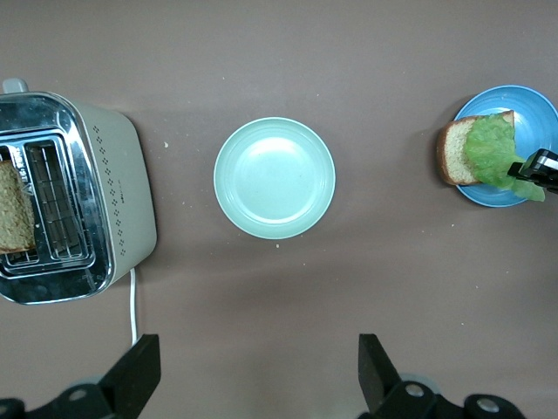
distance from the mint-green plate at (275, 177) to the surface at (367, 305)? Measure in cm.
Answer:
28.9 cm.
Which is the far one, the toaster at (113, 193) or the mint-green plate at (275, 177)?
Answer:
The mint-green plate.
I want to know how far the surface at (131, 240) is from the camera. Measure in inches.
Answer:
18.3 in.
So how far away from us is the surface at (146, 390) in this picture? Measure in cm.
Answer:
13.6 cm.
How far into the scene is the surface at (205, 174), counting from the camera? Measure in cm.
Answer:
57.2 cm.
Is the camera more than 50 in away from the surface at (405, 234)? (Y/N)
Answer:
N.
